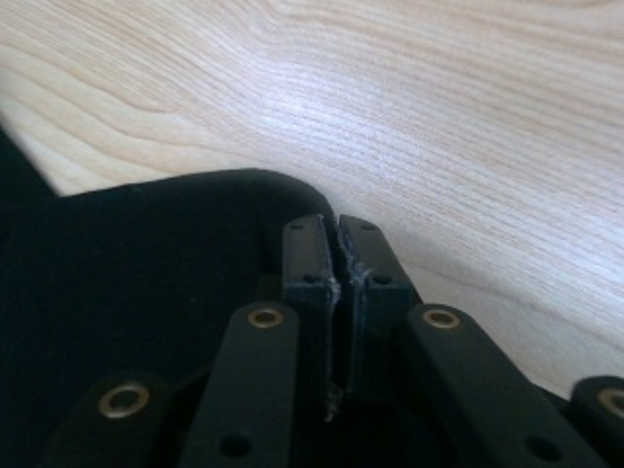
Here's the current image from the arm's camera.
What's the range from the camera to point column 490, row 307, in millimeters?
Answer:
113 mm
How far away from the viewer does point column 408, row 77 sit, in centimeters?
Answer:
13.1 cm
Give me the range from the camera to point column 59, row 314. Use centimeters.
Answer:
10.5 cm
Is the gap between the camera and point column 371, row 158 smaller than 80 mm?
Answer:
no
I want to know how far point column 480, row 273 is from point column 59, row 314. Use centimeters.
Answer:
11.1 cm
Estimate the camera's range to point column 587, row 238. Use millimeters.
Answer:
114 mm
